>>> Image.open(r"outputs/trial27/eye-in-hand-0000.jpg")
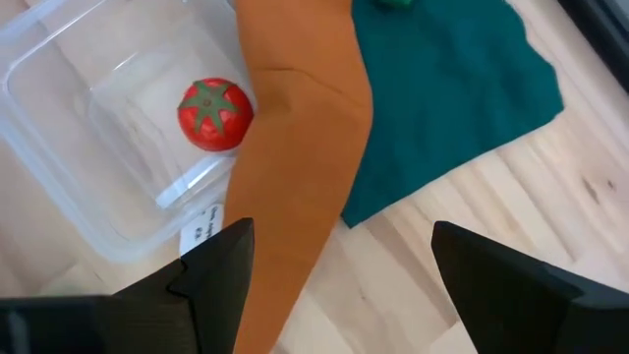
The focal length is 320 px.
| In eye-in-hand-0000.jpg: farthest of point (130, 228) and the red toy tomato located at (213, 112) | point (130, 228) |
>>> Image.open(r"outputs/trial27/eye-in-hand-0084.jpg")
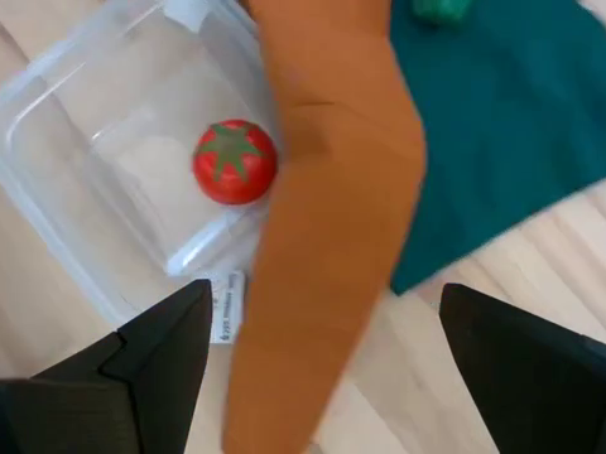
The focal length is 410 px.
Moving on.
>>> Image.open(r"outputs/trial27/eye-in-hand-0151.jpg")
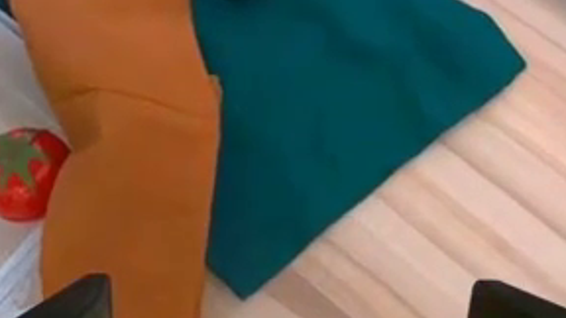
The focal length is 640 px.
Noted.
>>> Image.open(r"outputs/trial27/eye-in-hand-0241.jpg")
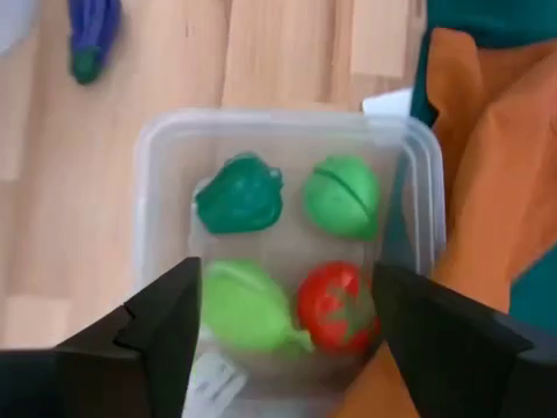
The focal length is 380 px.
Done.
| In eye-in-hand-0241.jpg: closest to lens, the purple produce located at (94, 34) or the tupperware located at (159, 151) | the tupperware |
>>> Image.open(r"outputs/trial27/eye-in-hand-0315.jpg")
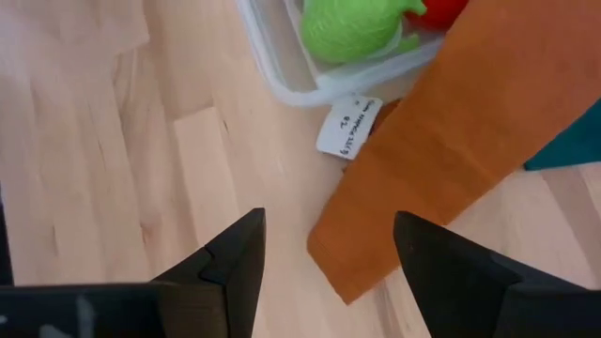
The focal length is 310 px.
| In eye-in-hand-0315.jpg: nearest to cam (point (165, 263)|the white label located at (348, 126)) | the white label located at (348, 126) |
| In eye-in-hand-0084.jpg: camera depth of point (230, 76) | 30.4 cm |
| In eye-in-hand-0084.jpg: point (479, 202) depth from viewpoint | 29.1 cm |
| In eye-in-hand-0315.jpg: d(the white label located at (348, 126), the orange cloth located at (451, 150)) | 7.3 cm |
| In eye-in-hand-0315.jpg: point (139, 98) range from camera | 27.1 cm |
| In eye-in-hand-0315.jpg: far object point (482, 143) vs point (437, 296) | point (482, 143) |
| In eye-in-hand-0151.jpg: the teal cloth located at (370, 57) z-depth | 40.6 cm |
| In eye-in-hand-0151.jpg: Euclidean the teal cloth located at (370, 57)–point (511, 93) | 8.8 cm |
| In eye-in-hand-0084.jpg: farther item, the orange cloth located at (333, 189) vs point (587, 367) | the orange cloth located at (333, 189) |
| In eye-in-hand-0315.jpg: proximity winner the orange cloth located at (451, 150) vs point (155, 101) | the orange cloth located at (451, 150) |
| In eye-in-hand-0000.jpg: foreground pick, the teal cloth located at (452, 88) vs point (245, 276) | point (245, 276) |
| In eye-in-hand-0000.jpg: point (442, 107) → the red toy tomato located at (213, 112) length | 19.4 cm |
